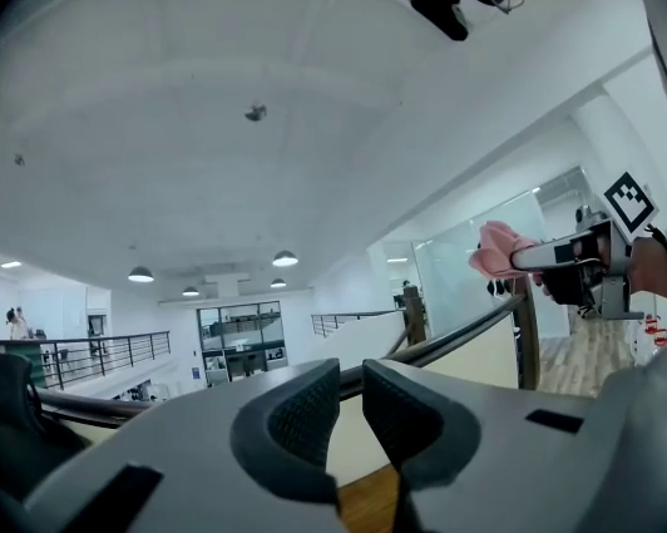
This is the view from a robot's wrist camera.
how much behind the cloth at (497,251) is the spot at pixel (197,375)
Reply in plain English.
Relative to the cloth at (497,251), the spot at pixel (197,375) is further back by 15.8 feet.
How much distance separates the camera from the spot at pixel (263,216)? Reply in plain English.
The spot at pixel (263,216) appears at a camera distance of 13.0 feet.
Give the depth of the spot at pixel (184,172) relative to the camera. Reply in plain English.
The spot at pixel (184,172) has a depth from the camera of 7.8 feet.
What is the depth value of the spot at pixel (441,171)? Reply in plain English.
The estimated depth of the spot at pixel (441,171) from the camera is 5.2 feet.
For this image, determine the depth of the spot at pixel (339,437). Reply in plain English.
From the viewpoint of this photo, the spot at pixel (339,437) is 1.2 feet away.
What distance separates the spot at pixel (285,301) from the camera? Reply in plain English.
The picture puts the spot at pixel (285,301) at a depth of 20.0 feet.
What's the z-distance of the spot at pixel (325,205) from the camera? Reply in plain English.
The depth of the spot at pixel (325,205) is 13.4 feet.
